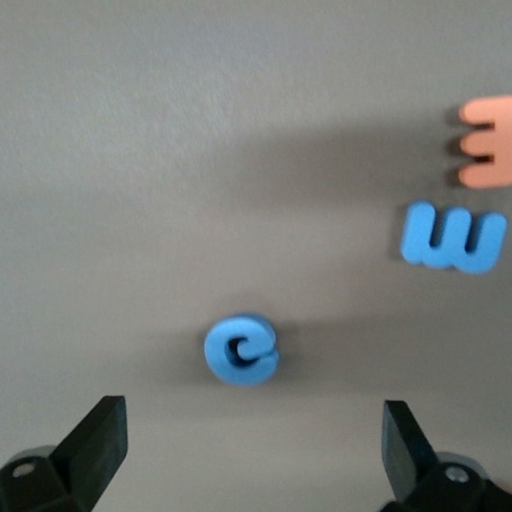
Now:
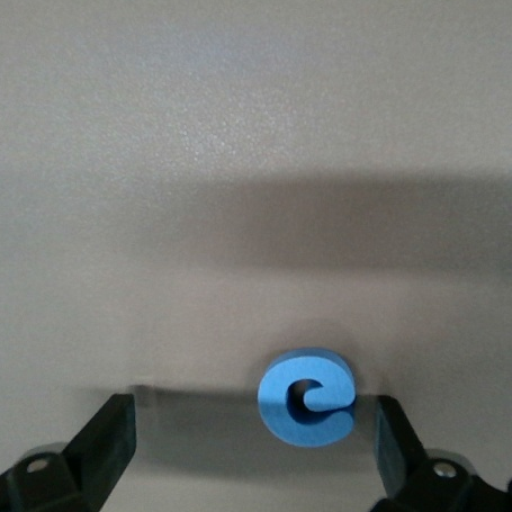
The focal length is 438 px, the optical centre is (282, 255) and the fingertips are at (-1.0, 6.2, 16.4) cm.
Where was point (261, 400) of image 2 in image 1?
[207, 355]
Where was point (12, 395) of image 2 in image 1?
[35, 382]
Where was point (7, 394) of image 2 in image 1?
[31, 382]
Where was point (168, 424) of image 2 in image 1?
[149, 384]
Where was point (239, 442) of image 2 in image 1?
[201, 389]
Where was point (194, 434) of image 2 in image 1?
[169, 389]
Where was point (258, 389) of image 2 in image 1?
[204, 348]
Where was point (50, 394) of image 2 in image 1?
[61, 377]
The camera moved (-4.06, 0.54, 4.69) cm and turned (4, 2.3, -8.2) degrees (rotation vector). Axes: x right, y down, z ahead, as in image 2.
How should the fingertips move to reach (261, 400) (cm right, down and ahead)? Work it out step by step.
Same point in image 1: (207, 355)
Lens distortion: small
With the camera's turn undone = (207, 355) rotated by (-4, -2.3, 8.2) degrees = (171, 375)
Shift in x = 171 - 261 = -90 px
Pixels from centre = 171 - 282 = -111 px
Depth = (focal length · move right - pixels from centre · move ahead) / shift = (438 · (-4.06) - (-111) · 4.69) / (-90) = (-1778.28 - (-520.59)) / (-90) = -1257.69 / (-90) = 14.0 cm
Right of the camera = (x - centre x) · depth / focal length = (261 - 282) · 14.0 / 438 = -0.7 cm
Down from the camera = (y - centre y) · depth / focal length = (400 - 255) · 14.0 / 438 = 4.6 cm
From the fingertips = (right, down, depth) - fingertips = (-0.7, 4.6, 14.0) - (-1.0, 6.2, 16.4) = (0.3, -1.6, -2.4) cm
Between the fingers? maybe
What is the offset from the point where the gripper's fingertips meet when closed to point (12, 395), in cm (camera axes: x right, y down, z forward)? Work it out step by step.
Same point in image 1: (35, 382)
Lens distortion: small
With the camera's turn undone = (35, 382) rotated by (-4, -2.3, 8.2) degrees = (-13, 380)
Shift in x = -13 - 12 = -25 px
Pixels from centre = -13 - 282 = -295 px
Depth = (focal length · move right - pixels from centre · move ahead) / shift = (438 · (-4.06) - (-295) · 4.69) / (-25) = (-1778.28 - (-1383.55)) / (-25) = -394.73 / (-25) = 15.8 cm
Right of the camera ≈ -9.9 cm
Down from the camera ≈ 5.1 cm
From the fingertips = (right, down, depth) - fingertips = (-9.9, 5.1, 15.8) - (-1.0, 6.2, 16.4) = (-8.9, -1.1, -0.6) cm
Between the fingers? no
